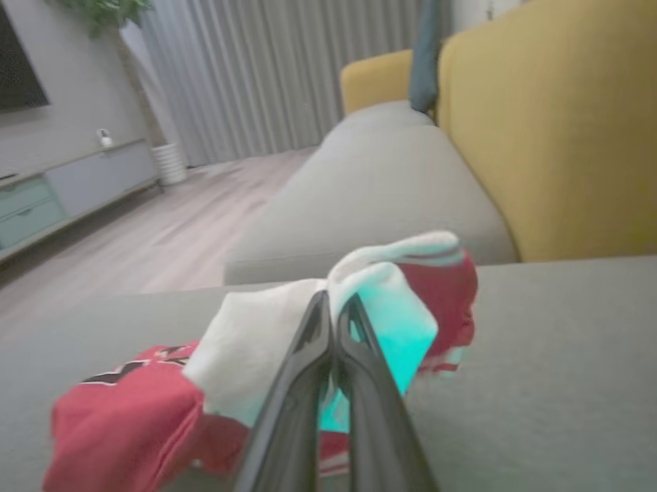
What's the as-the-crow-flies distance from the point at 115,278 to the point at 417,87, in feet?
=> 5.8
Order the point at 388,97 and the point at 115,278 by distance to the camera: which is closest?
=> point at 115,278
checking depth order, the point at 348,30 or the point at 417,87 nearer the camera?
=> point at 417,87
